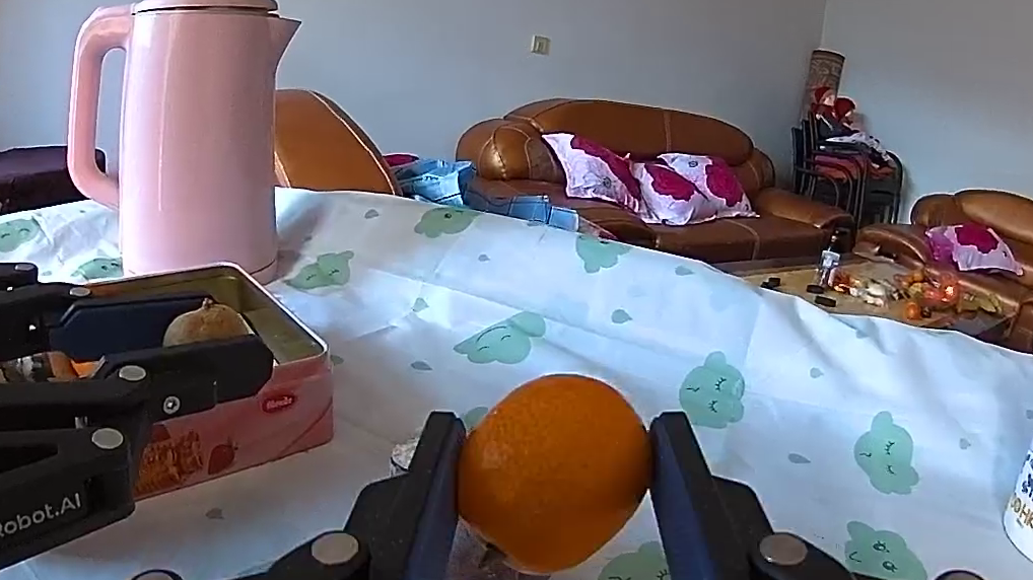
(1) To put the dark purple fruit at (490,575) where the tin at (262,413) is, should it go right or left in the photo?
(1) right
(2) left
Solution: 2
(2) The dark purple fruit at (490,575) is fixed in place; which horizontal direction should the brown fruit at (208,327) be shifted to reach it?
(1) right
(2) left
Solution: 1
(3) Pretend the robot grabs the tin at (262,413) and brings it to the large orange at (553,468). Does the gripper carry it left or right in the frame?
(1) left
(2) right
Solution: 2
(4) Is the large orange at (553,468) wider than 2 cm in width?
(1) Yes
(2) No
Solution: 1
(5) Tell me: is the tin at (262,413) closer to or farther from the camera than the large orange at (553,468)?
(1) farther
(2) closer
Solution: 1
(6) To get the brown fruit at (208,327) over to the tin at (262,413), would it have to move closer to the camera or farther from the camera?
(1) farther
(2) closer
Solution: 1
